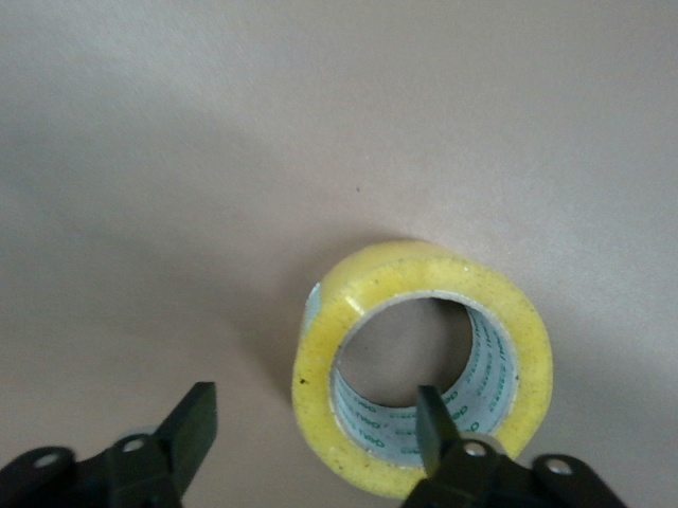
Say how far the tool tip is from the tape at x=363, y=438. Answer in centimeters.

2.7 cm

